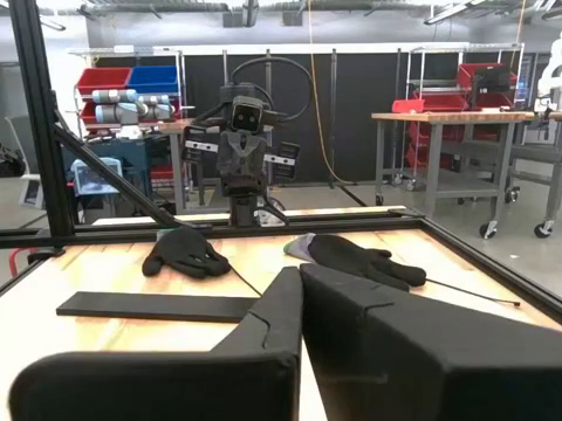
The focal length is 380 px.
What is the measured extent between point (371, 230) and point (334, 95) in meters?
4.189

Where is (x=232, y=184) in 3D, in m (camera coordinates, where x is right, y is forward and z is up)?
(-0.096, 0.737, 0.051)

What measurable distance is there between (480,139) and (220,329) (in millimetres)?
3964

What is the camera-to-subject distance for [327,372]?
8.0 cm

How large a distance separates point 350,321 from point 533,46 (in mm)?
6069

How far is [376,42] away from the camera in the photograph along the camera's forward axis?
4.790m

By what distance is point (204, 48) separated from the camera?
14.595 ft

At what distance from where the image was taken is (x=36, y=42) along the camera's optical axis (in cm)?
63.2

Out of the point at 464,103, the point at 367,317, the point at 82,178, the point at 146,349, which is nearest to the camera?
the point at 367,317

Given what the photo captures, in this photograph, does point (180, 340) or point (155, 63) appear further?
point (155, 63)

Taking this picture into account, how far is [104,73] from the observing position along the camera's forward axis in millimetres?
3998

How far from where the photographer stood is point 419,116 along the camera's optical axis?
2.981 m

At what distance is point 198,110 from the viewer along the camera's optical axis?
4597 millimetres

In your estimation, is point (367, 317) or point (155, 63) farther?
point (155, 63)

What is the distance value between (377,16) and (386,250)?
4918 millimetres

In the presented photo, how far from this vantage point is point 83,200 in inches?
99.66

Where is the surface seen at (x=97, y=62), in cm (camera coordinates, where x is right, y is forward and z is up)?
(-221.4, 445.6, 178.8)

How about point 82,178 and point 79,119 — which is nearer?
point 82,178

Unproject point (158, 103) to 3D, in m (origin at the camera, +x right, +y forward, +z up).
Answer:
(-1.069, 3.254, 0.934)

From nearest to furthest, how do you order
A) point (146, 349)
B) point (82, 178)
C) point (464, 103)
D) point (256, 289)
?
1. point (146, 349)
2. point (256, 289)
3. point (82, 178)
4. point (464, 103)

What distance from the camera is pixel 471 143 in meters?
3.552

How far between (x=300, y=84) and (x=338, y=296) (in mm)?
4841

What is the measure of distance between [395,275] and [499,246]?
2.809m
